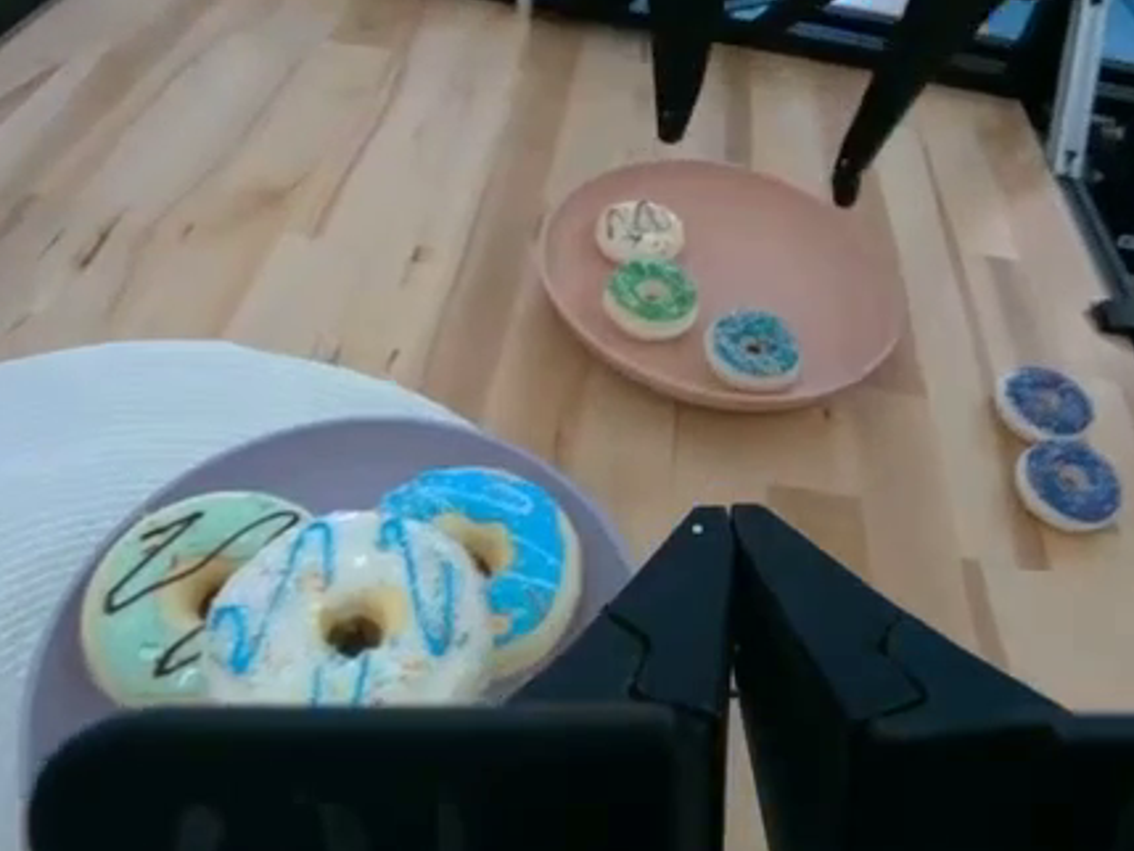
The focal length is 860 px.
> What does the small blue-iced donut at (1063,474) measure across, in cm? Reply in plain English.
Side to side, the width of the small blue-iced donut at (1063,474) is about 4.9 centimeters.
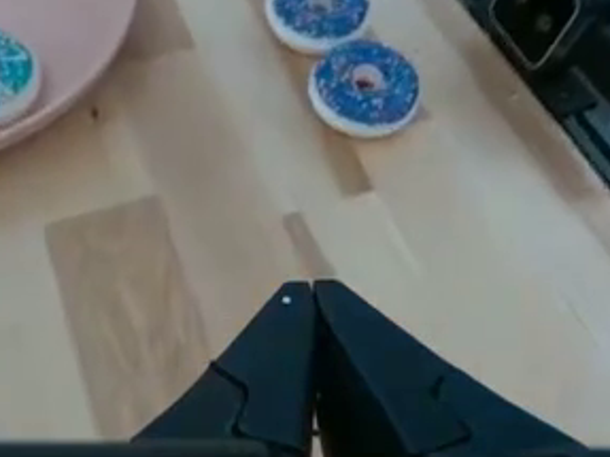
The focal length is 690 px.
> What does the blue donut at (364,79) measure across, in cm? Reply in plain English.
Side to side, the width of the blue donut at (364,79) is about 4.7 centimeters.
